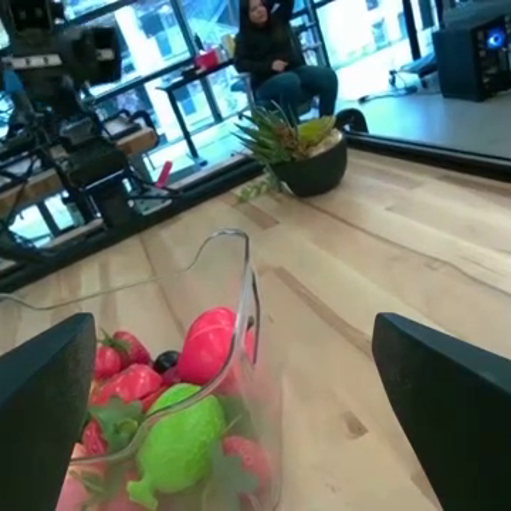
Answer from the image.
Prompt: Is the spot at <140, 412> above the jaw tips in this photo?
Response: No.

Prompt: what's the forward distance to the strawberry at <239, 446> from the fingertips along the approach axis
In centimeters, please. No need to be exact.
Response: ~9 cm.

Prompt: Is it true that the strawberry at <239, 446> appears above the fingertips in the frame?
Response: No.

